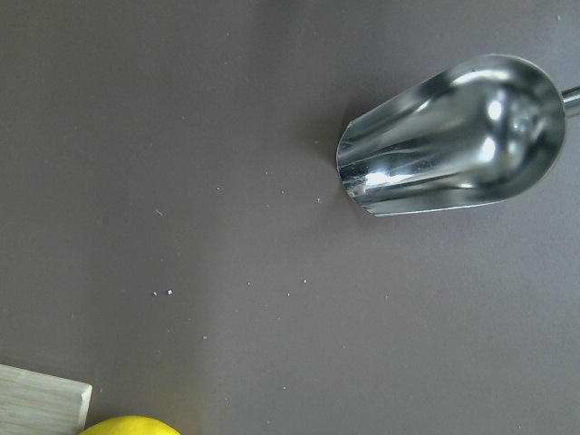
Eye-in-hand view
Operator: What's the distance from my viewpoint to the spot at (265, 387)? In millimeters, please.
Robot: Depth: 332 mm.
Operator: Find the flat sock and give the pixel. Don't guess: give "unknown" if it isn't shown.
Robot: unknown
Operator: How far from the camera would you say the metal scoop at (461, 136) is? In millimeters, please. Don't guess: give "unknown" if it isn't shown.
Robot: I'd say 292 mm.
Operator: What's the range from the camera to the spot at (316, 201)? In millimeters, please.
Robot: That's 319 mm.
